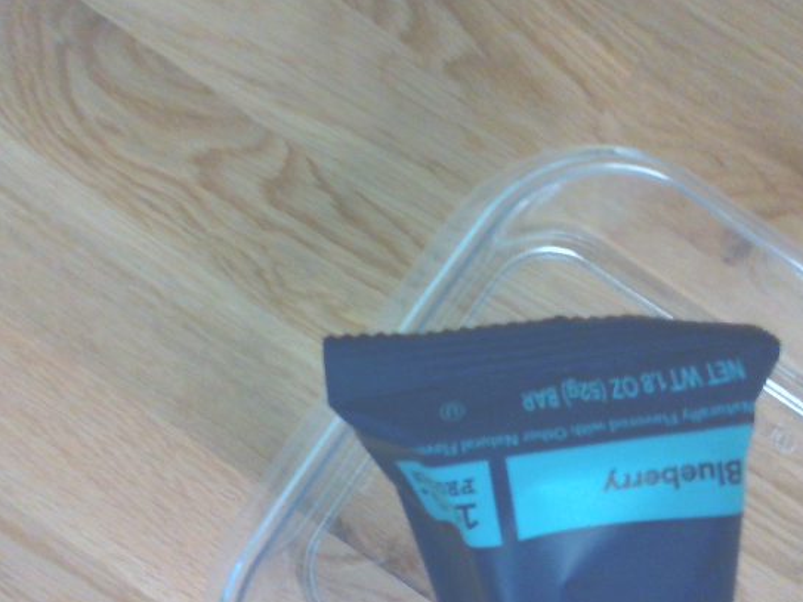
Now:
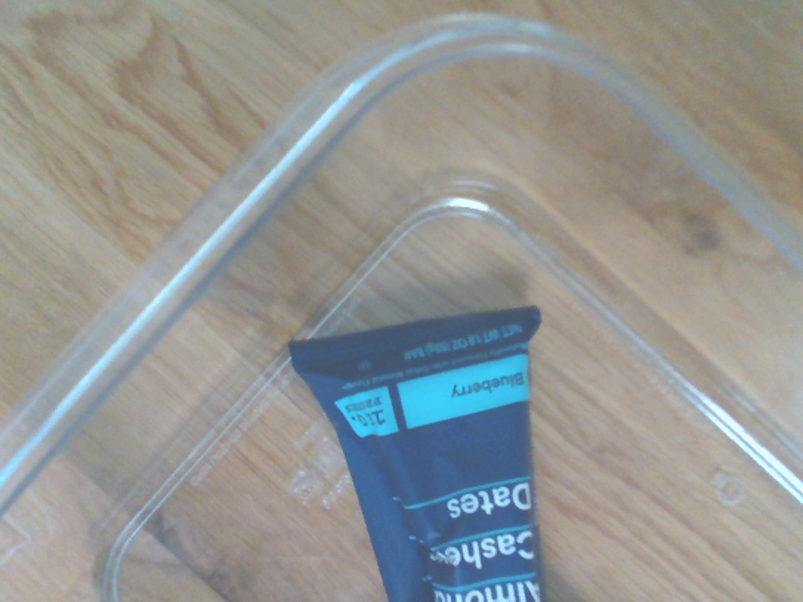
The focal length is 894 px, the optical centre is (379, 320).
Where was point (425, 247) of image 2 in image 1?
[517, 288]
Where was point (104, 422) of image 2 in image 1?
[288, 456]
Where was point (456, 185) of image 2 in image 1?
[536, 236]
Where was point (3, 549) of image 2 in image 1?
[226, 563]
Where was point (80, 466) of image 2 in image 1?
[275, 492]
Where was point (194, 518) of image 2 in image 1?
[367, 521]
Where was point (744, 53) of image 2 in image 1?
[749, 102]
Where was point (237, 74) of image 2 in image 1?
[355, 174]
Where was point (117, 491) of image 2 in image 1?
[306, 508]
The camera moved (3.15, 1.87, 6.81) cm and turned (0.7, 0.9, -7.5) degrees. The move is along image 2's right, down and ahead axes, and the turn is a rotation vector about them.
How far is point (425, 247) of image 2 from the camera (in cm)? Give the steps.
Same point in image 1: (517, 288)
Lens distortion: small
Without the rotation = (517, 288) rotated by (-0.7, -0.9, 7.5) degrees = (505, 316)
Disparity in x = 505 - 425 = 80 px
Pixels from centre = 505 - 379 = 126 px
Depth = (focal length * move right - pixels from centre * move ahead) / disparity = (894 * 3.15 - 126 * 6.81) / 80 = (2816.1 - 858.06) / 80 = 1958.04 / 80 = 24.5 cm
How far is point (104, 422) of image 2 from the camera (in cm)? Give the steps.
Same point in image 1: (288, 456)
Lens distortion: small
Without the rotation = (288, 456) rotated by (-0.7, -0.9, 7.5) degrees = (256, 453)
Disparity in x = 256 - 104 = 152 px
Pixels from centre = 256 - 379 = -123 px
Depth = (focal length * move right - pixels from centre * move ahead) / disparity = (894 * 3.15 - (-123) * 6.81) / 152 = (2816.1 - (-837.63)) / 152 = 3653.73 / 152 = 24.0 cm
